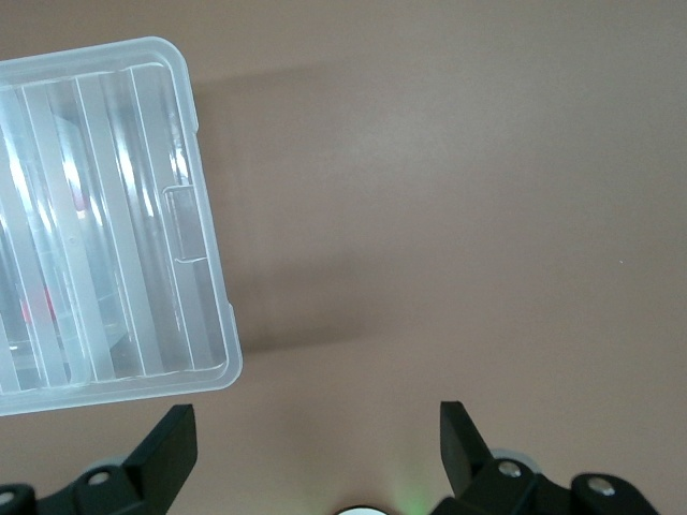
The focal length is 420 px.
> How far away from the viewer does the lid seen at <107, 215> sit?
About 59.8 centimetres from the camera.
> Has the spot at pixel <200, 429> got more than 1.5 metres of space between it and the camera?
no
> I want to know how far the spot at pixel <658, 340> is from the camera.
65.1 centimetres or so.
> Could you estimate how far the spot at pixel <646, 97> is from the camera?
59.2 centimetres or so.
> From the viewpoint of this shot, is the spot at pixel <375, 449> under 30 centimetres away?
no
